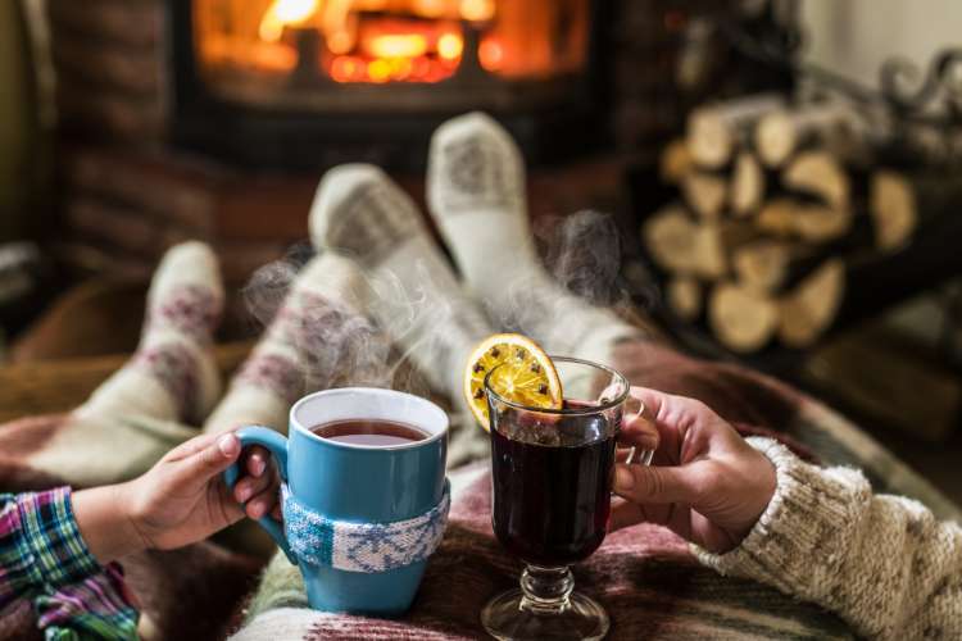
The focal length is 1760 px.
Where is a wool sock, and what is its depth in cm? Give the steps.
Position in the image: (507, 241)
Edges: (438, 131), (589, 359)
Apparent span = √((589 - 438)² + (359 - 131)²) = 273 px
True span ≈ 25.6 cm
Depth = focal length · true span / apparent span = 1760 · 25.6 / 273 = 165.0 cm
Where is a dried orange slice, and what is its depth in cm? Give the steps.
Position in the image: (512, 376)
Edges: (464, 372), (559, 378)
Apparent span = √((559 - 464)² + (378 - 372)²) = 95 px
True span ≈ 4.9 cm
Depth = focal length · true span / apparent span = 1760 · 4.9 / 95 = 90.8 cm
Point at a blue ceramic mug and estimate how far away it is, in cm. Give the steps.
Position in the image: (355, 487)
Edges: (353, 387), (361, 613)
Apparent span = √((361 - 353)² + (613 - 387)²) = 226 px
True span ≈ 11.5 cm
Depth = focal length · true span / apparent span = 1760 · 11.5 / 226 = 89.6 cm
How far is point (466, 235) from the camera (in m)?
1.646
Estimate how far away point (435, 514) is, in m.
0.910
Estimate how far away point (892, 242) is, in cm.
198.3
